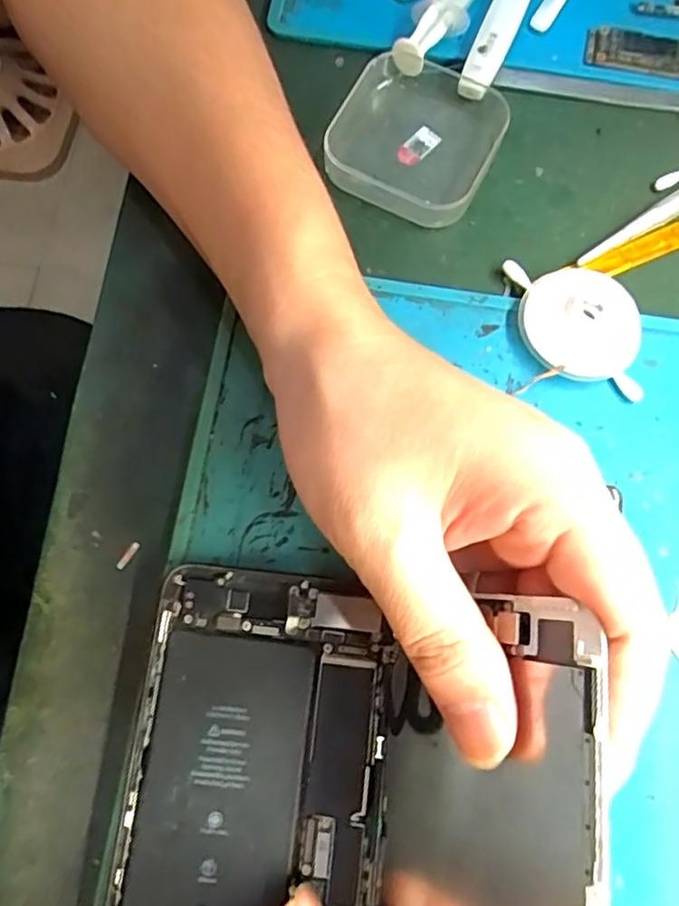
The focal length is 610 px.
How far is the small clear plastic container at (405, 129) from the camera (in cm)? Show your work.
Edges: (340, 105), (487, 173)
Real span ~ 6.5 cm
Span in pixels = sqrt((487 - 340)**2 + (173 - 105)**2) = 162 px
Depth = focal length * real span / span in pixels = 610 * 6.5 / 162 = 24.5 cm
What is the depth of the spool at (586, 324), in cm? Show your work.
Edges: (517, 322), (641, 322)
Real span ~ 4.6 cm
Span in pixels = 641 - 517 = 124 px
Depth = focal length * real span / span in pixels = 610 * 4.6 / 124 = 22.6 cm
